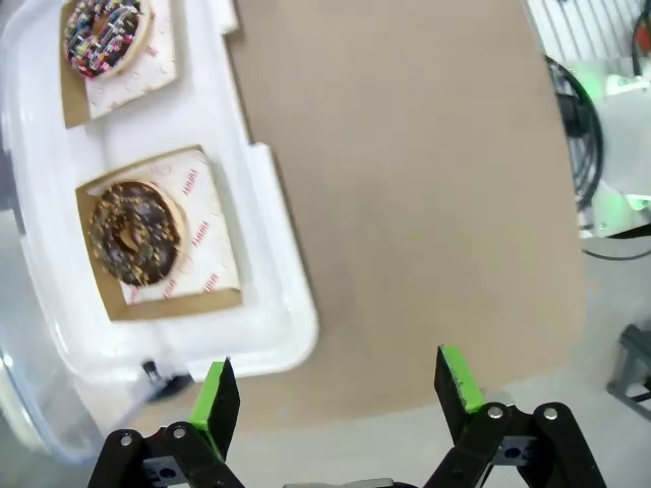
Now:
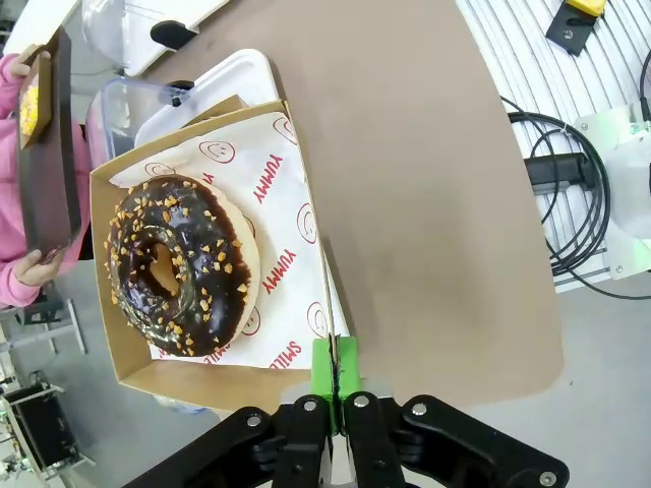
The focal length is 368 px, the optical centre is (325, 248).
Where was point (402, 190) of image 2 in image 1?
[399, 94]
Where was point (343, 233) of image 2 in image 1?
[303, 153]
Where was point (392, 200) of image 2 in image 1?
[383, 107]
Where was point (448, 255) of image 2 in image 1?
[460, 190]
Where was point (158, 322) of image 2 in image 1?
moved
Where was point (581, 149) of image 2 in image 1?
[572, 92]
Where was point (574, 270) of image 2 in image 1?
hidden
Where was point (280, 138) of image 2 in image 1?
moved
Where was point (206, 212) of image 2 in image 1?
moved
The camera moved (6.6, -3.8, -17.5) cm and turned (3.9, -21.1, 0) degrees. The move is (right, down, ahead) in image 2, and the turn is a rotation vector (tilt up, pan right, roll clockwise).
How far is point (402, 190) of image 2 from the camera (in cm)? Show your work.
Same point in image 1: (399, 94)
Lens distortion: too large to triangulate
Depth by eye ≈ 41.5 cm
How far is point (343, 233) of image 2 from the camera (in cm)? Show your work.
Same point in image 1: (303, 153)
Lens distortion: small
With the camera's turn undone = (303, 153) rotated by (-3.9, 21.1, 0) degrees = (442, 176)
Disparity in x = 442 - 343 = 99 px
Pixels from centre = 442 - 325 = 117 px
Depth = (focal length × move right - pixels from centre × move ahead) / disparity = (368 × 6.6 - 117 × (-17.5)) / 99 = (2428.8 - (-2047.5)) / 99 = 4476.3 / 99 = 45.2 cm
